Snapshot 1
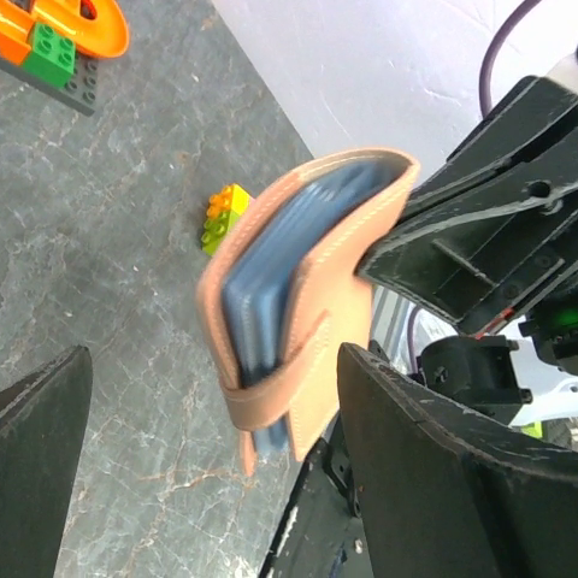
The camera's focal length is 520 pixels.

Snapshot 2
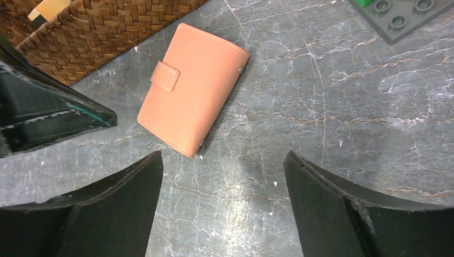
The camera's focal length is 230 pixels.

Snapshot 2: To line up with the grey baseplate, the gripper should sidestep right.
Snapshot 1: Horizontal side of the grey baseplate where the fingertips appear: right
